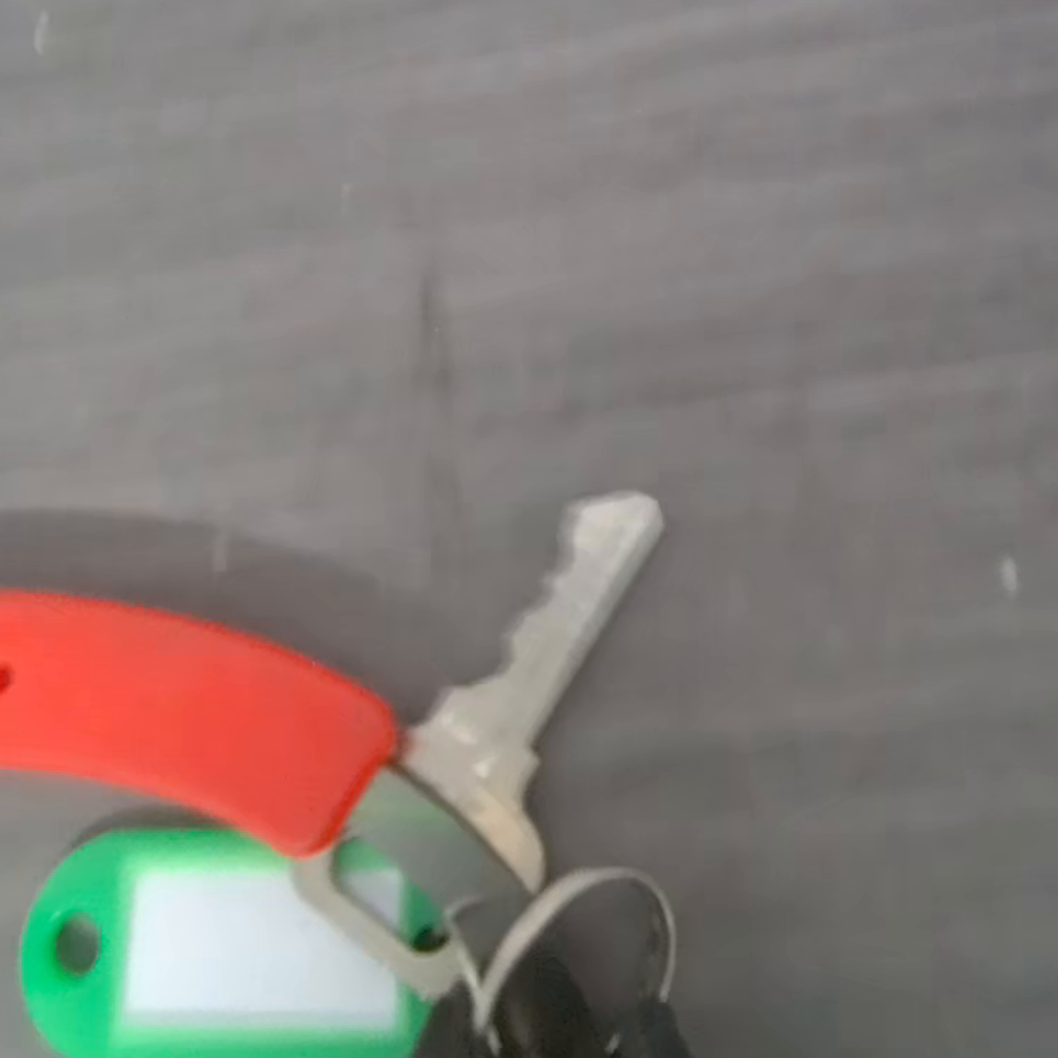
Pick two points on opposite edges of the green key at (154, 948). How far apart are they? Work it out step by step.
Real size ≈ 3.6 cm
Opposite edges: (22, 946), (363, 952)
Size in pixels = √((363 − 22)² + (952 − 946)²) = 341 px
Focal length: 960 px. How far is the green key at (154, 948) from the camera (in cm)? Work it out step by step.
Distance from the camera = focal length × real size / size in pixels = 960 × 3.6 / 341 = 10.1 cm
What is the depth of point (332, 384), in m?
0.112
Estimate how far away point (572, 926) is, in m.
0.101
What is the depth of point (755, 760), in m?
0.102
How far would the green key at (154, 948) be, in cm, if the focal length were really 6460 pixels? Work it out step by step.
Distance from the camera = focal length × real size / size in pixels = 6460 × 3.6 / 341 = 68.2 cm
